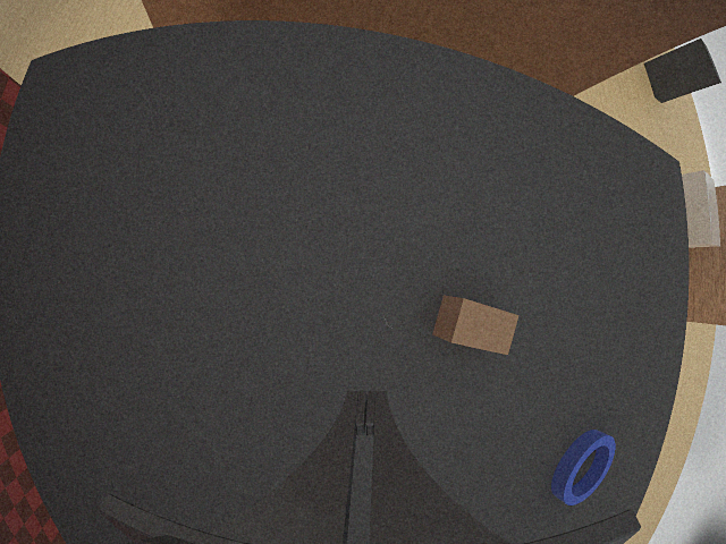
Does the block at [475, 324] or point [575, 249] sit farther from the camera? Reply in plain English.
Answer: Point [575, 249] sits farther back.
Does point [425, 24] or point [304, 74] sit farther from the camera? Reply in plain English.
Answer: Point [425, 24] sits farther back.
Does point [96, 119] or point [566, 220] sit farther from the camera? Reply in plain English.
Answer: Point [566, 220] sits farther back.
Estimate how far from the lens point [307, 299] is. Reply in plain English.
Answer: The depth is 21.9 cm.
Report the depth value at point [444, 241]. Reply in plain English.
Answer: The depth is 24.3 cm.
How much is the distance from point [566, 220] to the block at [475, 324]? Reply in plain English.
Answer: My estimate is 16.7 cm.
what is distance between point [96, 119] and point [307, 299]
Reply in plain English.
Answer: About 23.2 cm, straight-line.
